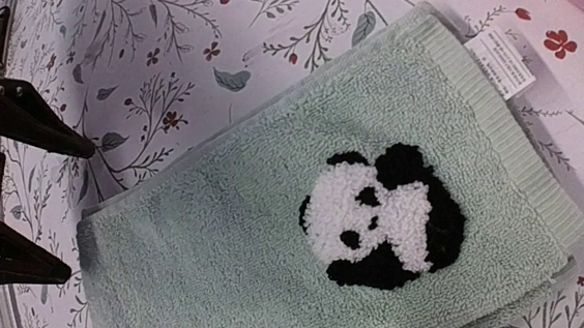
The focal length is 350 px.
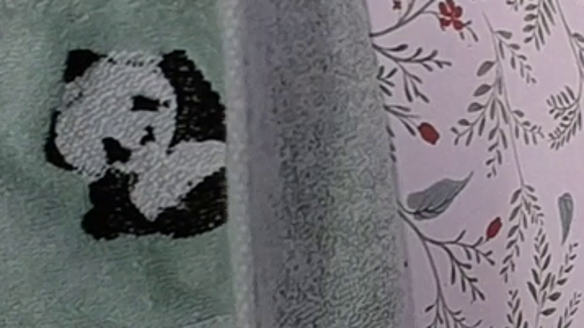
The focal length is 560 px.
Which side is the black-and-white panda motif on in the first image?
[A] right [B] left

A

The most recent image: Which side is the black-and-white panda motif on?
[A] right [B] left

B

